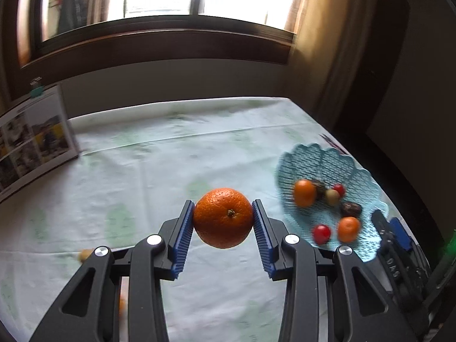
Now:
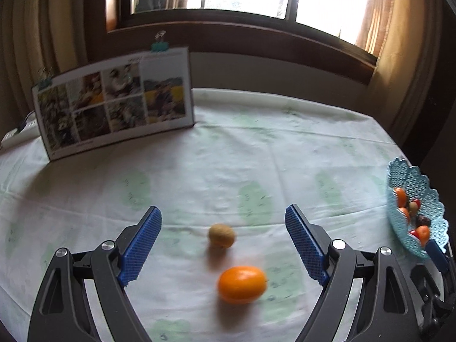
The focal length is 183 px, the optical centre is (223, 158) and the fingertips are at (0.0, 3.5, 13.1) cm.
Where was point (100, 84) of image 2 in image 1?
[2, 139]
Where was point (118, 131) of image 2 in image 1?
[24, 175]
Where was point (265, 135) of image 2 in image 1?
[140, 151]
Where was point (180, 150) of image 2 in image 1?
[66, 183]
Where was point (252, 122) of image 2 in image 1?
[131, 139]
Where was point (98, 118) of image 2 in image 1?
[9, 167]
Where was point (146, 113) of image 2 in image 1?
[40, 154]
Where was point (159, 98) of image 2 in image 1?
[45, 139]
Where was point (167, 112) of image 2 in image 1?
[54, 150]
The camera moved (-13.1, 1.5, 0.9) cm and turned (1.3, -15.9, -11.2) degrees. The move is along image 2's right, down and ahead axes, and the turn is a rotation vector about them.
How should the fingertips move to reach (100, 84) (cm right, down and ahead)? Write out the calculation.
In image 1: (2, 139)
Lens distortion: too large to triangulate
Estimated depth ≈ 22.3 cm
Right of the camera ≈ -19.4 cm
Down from the camera ≈ -11.6 cm
From the fingertips = (right, down, depth) − fingertips = (-19.4, -11.6, 22.3) − (0.0, 3.5, 13.1) = (-19.4, -15.1, 9.2) cm
If I closed now, would that point be between the fingertips? no
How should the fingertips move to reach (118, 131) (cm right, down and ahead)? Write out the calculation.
In image 1: (24, 175)
Lens distortion: too large to triangulate
Estimated depth ≈ 26.9 cm
Right of the camera ≈ -17.6 cm
Down from the camera ≈ -4.4 cm
From the fingertips = (right, down, depth) − fingertips = (-17.6, -4.4, 26.9) − (0.0, 3.5, 13.1) = (-17.6, -7.9, 13.8) cm
If I closed now, would that point be between the fingertips? no
